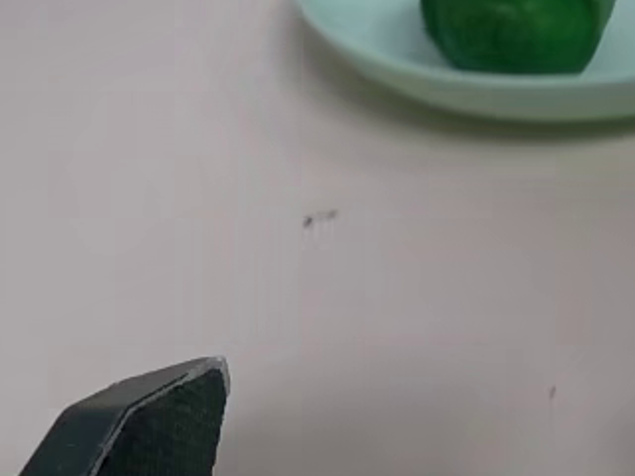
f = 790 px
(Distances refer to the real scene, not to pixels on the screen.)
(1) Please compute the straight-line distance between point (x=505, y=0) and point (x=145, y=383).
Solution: approximately 14.7 cm
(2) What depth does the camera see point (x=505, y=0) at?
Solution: approximately 19.7 cm
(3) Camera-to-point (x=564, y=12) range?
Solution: approximately 19.5 cm
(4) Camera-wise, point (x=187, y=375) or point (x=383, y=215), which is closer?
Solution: point (x=187, y=375)
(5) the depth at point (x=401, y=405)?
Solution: approximately 15.0 cm
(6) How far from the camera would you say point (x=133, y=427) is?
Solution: approximately 7.7 cm
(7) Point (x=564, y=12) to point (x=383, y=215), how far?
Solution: approximately 6.8 cm
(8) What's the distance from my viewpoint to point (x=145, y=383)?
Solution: approximately 9.0 cm
